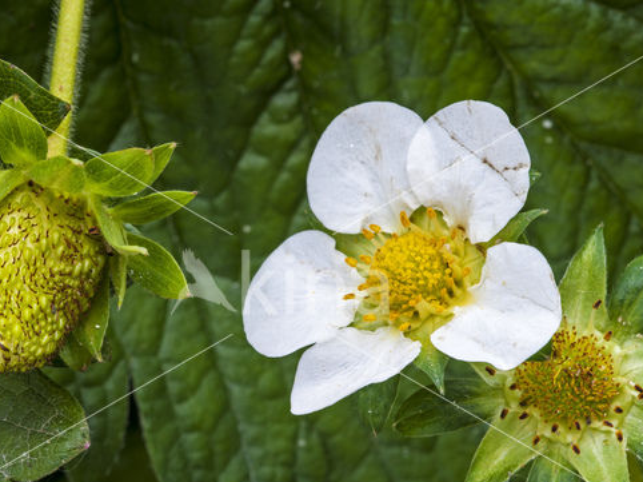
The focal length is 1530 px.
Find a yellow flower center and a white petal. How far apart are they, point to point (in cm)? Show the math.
Yellow flower center: at (414, 273), depth ~ 12.8 cm
White petal: at (470, 167), depth ~ 12.5 cm
Difference across the image ~ 1.0 cm
Depth difference = 12.8 - 12.5 = 0.3 cm
Total distance = sqrt(difference across the image**2 + depth difference**2) = sqrt(1.0**2 + 0.3**2) = 1.0 cm
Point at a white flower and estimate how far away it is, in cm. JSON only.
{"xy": [404, 253], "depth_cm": 13.0}
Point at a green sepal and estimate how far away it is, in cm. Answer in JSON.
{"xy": [606, 477], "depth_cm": 12.2}
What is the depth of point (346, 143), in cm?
13.0
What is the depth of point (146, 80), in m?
0.15
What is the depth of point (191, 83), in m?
0.15
